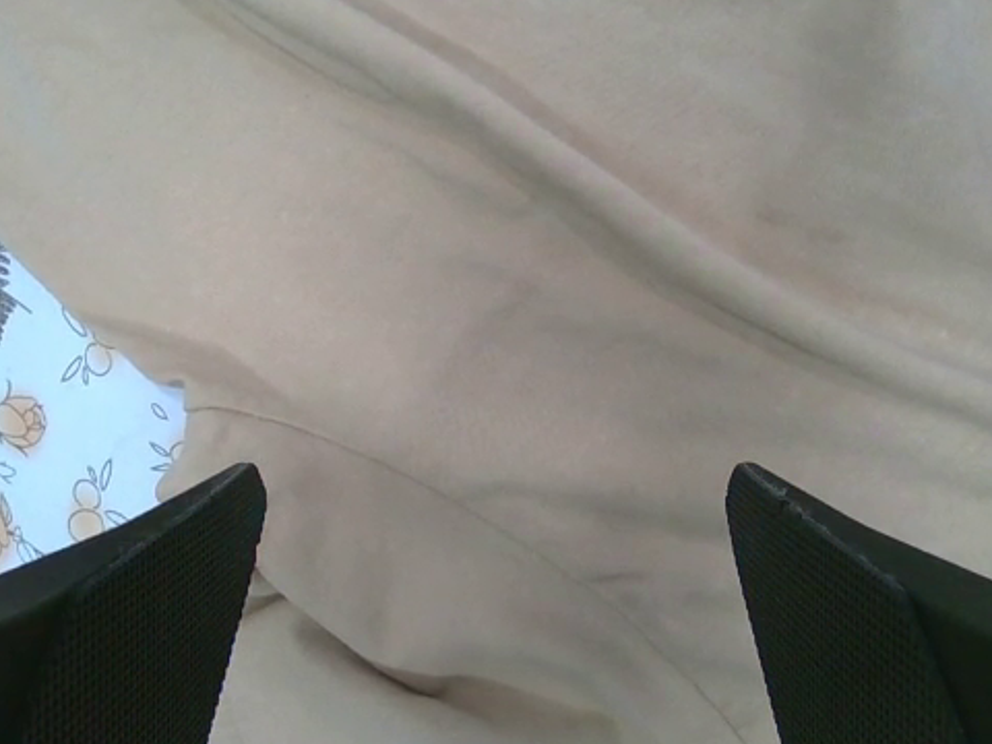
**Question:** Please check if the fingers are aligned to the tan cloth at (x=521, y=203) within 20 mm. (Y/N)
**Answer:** Y

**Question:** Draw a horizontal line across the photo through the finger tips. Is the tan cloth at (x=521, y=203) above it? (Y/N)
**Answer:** Y

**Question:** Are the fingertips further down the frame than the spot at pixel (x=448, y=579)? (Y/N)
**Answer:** N

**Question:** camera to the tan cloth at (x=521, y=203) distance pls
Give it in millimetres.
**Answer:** approx. 208 mm

